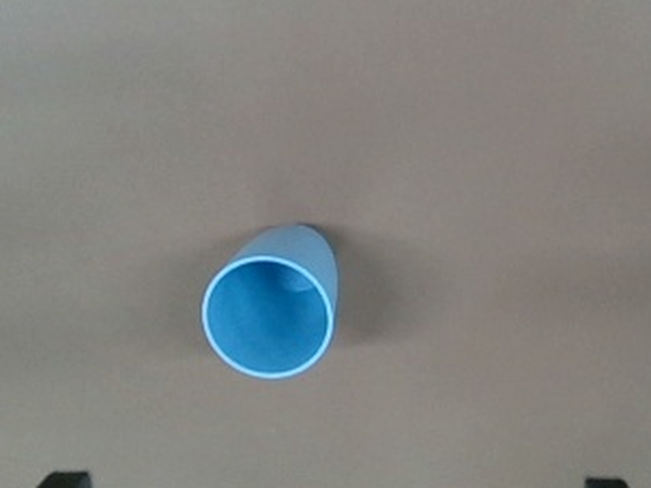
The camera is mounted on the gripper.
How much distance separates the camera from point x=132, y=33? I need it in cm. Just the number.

56.3

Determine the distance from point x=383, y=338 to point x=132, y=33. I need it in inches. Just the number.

10.9

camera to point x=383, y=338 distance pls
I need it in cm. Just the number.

61.7

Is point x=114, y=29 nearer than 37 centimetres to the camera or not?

no

